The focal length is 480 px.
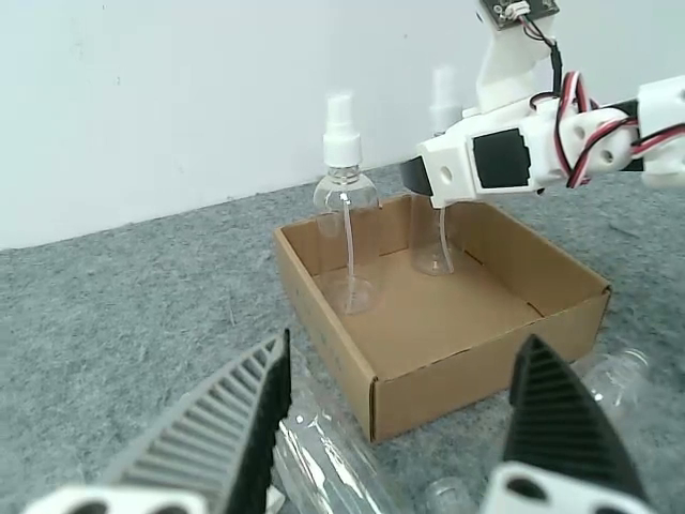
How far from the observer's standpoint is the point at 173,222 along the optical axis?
467 mm

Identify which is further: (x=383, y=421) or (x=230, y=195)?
(x=230, y=195)

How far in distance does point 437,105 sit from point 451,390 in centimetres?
19.8

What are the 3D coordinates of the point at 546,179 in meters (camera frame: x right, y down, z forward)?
(0.095, -0.037, 0.224)

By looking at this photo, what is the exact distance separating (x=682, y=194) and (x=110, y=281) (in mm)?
520

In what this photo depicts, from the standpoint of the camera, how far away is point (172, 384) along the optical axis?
298 mm

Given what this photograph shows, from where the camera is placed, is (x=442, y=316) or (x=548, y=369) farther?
(x=442, y=316)

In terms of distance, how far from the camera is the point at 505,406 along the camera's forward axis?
27.1 centimetres

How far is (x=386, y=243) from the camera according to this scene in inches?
15.64

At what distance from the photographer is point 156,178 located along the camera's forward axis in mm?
458

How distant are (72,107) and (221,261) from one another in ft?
0.573

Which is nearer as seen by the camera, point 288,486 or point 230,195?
point 288,486

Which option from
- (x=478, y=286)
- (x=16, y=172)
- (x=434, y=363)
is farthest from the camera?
(x=16, y=172)

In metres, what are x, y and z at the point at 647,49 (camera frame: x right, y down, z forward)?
(0.381, -0.261, 0.600)

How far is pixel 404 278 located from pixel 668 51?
1.717 ft

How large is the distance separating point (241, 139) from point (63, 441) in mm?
303

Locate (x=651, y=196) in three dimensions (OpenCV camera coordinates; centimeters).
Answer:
(29.4, -5.9, 45.9)

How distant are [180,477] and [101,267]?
376 millimetres

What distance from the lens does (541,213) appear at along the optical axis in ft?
1.466

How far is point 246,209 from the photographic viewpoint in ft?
1.579

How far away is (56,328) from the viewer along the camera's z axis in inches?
13.67

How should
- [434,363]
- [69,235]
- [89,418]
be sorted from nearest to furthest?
[434,363]
[89,418]
[69,235]

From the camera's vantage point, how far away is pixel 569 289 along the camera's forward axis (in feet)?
1.002
